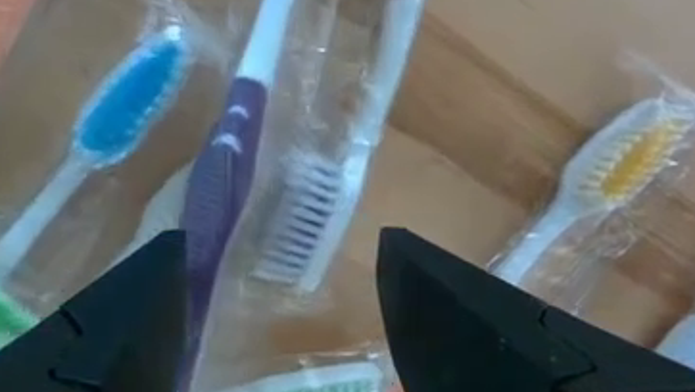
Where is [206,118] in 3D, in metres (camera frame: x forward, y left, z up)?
(0.126, 0.029, 0.016)

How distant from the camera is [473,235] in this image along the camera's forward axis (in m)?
0.157

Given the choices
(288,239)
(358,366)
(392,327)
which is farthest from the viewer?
(358,366)

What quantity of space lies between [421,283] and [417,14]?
6.5 cm

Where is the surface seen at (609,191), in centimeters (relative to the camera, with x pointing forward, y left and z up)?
(16.4, -6.2, 0.2)

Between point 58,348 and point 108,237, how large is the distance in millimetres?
69

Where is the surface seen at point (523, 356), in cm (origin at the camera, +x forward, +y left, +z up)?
(6.9, -1.8, -1.6)

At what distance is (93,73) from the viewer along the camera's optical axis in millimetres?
116

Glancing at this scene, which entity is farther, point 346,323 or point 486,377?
point 346,323

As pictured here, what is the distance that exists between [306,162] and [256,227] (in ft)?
0.056

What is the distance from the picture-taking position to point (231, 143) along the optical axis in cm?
11.4

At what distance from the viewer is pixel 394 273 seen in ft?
0.331

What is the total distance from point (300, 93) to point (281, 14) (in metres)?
0.017

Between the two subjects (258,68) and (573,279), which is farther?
(573,279)

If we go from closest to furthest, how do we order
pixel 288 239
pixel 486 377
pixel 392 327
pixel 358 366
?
1. pixel 486 377
2. pixel 392 327
3. pixel 288 239
4. pixel 358 366

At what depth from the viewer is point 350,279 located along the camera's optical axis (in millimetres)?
150

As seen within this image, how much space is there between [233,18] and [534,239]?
3.56 inches

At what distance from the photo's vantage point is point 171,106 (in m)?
0.122

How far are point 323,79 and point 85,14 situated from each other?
5.0 centimetres

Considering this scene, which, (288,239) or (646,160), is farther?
(646,160)

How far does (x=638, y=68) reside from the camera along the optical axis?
157 millimetres

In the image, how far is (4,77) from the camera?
0.110 m

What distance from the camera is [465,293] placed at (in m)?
0.084
